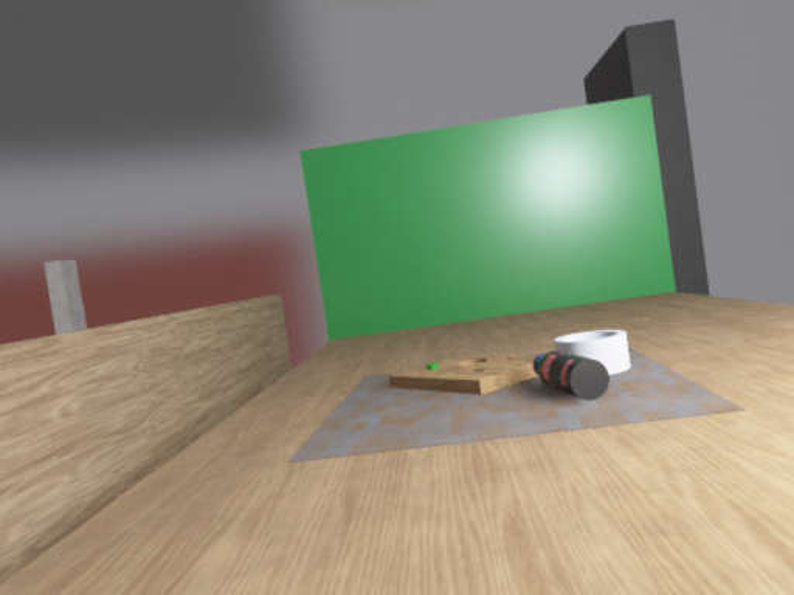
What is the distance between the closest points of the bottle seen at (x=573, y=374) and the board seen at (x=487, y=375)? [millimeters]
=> 33
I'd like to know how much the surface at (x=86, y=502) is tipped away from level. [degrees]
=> 90
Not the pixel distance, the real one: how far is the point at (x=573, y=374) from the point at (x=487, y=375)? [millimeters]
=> 166
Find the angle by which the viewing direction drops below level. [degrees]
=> 2
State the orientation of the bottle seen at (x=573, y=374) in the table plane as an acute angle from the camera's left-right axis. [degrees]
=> 81
